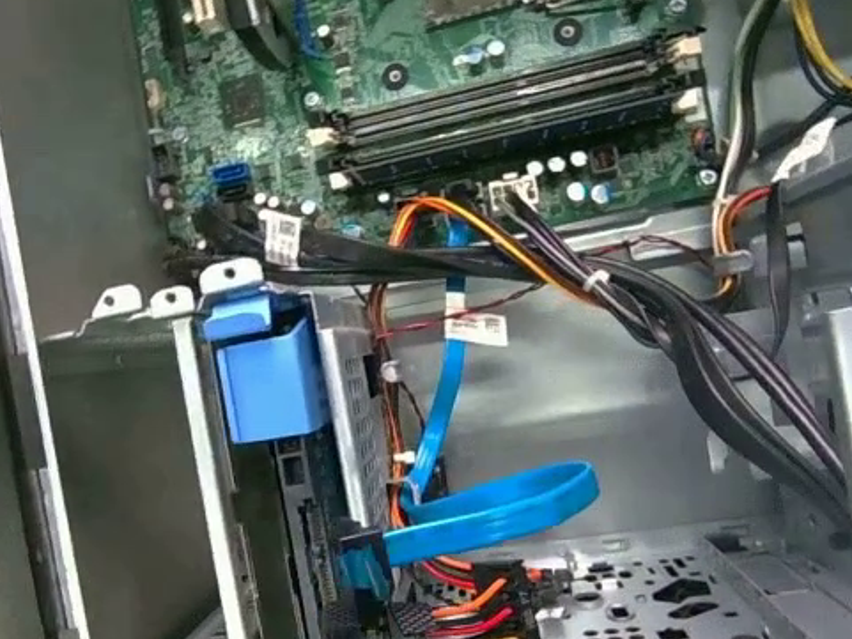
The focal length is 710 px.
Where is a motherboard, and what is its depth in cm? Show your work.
Location: (339, 73)
Endpoints: (146, 90), (700, 65)
Apparent span = √((700 - 146)² + (90 - 65)²) = 555 px
Real span ≈ 24.6 cm
Depth = focal length × real span / apparent span = 710 × 24.6 / 555 = 31.5 cm
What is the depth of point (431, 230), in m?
0.296
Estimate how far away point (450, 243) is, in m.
0.276
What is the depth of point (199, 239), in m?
0.336
